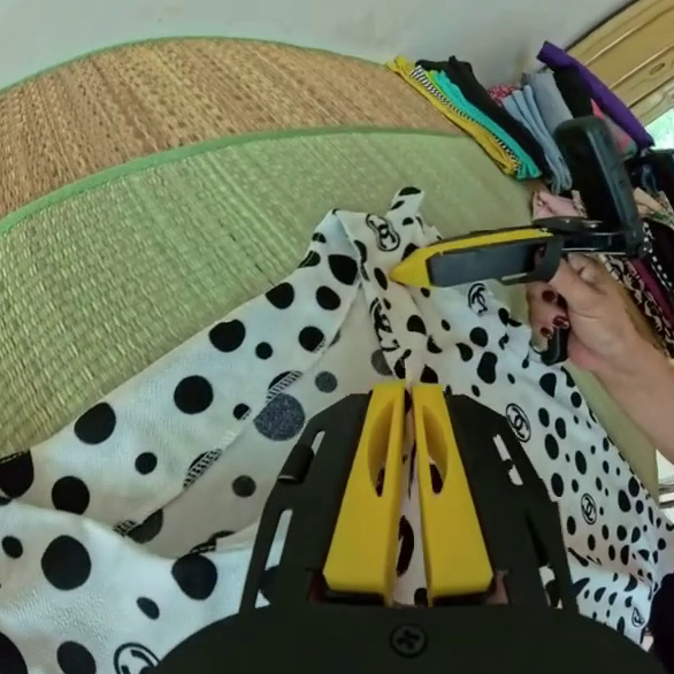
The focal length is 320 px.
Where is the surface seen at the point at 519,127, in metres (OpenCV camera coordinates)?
(0.410, -0.550, 0.644)

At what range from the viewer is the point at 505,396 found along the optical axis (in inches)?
10.55

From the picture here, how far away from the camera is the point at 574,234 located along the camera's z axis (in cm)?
18.8

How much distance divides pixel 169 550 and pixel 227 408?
76 mm

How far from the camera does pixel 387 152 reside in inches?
15.21

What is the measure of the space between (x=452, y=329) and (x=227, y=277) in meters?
0.185

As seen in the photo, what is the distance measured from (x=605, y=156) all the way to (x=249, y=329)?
0.920 feet

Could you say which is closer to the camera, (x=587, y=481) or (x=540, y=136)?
(x=587, y=481)

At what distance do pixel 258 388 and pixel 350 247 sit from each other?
133 millimetres

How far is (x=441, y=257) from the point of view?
0.711 feet

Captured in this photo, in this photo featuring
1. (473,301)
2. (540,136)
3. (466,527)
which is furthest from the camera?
(540,136)

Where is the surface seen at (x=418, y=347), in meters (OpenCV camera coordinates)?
(0.060, 0.007, 0.237)

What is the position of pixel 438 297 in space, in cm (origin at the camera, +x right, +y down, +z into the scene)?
(8.9, -3.7, 27.9)

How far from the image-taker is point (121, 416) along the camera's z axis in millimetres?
137

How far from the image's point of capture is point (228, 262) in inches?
8.30

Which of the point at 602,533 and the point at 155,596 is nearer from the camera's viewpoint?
the point at 155,596

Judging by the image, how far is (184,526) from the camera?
130mm

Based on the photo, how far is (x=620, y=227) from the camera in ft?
0.599

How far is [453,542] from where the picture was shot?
59mm

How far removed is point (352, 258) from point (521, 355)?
19.8cm

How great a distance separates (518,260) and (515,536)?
7.76 inches

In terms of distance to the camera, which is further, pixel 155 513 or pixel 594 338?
pixel 594 338

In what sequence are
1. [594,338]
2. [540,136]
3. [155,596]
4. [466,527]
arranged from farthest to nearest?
[540,136] → [594,338] → [155,596] → [466,527]
